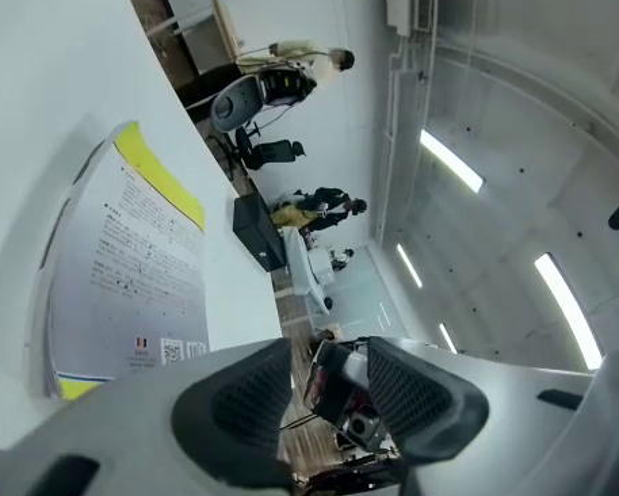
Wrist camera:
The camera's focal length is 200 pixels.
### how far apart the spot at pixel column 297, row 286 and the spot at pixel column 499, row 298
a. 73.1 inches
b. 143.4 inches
b

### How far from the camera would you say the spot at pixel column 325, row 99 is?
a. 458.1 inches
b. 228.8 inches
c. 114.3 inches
c

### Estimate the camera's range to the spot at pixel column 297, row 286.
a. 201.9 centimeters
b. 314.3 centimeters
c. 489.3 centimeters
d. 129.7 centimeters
a

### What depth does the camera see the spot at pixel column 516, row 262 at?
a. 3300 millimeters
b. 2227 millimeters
b

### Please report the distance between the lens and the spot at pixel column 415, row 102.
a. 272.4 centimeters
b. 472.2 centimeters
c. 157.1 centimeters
a

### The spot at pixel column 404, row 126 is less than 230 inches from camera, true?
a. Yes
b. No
a

